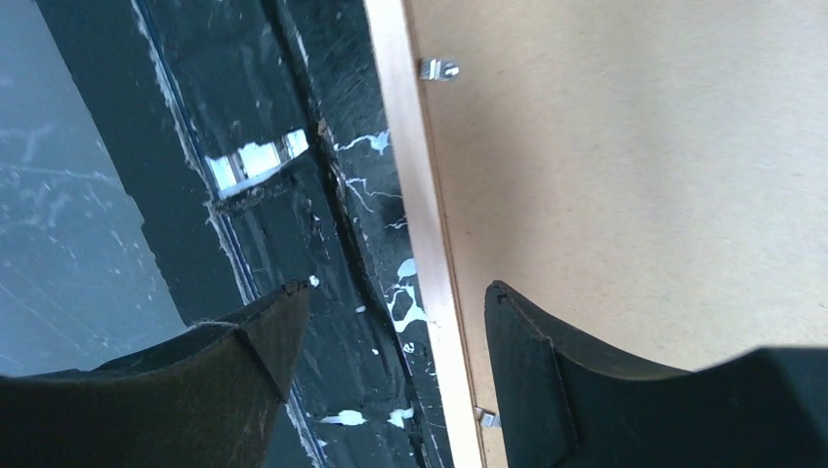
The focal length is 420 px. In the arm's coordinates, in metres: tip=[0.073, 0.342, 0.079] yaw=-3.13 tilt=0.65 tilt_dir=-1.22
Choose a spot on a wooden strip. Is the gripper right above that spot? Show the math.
Wooden strip: pixel (394, 56)
Spot straight below the gripper: (419, 252)
Error right in the picture ≈ -0.009 m
Error up in the picture ≈ 0.082 m
Picture right, in the arm's axes = (cos(yaw), sin(yaw)) = (cos(-3.13), sin(-3.13)) = (-1.000, -0.012)
Picture up, in the arm's axes = (-sin(yaw), cos(yaw)) = (0.012, -1.000)
Move = error right × picture right + error up × picture up = -0.009 × (-1.000, -0.012) + 0.082 × (0.012, -1.000) = (0.010, -0.082) m
Goal = tip + move = (0.073, 0.342) + (0.010, -0.082) = (0.083, 0.260) m
Distance to move = √(0.010² + (-0.082)²) = 0.083 m
Lined up (within 0.02 m)? 0.083 ≥ 0.02, so no
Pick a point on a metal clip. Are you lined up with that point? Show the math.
Metal clip: pixel (438, 70)
Spot straight below the gripper: (419, 252)
Error right in the picture ≈ 0.008 m
Error up in the picture ≈ 0.077 m
Picture right, in the arm's axes = (cos(yaw), sin(yaw)) = (cos(-3.13), sin(-3.13)) = (-1.000, -0.012)
Picture up, in the arm's axes = (-sin(yaw), cos(yaw)) = (0.012, -1.000)
Move = error right × picture right + error up × picture up = 0.008 × (-1.000, -0.012) + 0.077 × (0.012, -1.000) = (-0.007, -0.077) m
Goal = tip + move = (0.073, 0.342) + (-0.007, -0.077) = (0.066, 0.265) m
Distance to move = √((-0.007)² + (-0.077)²) = 0.077 m
Lined up (within 0.02 m)? 0.077 ≥ 0.02, so no
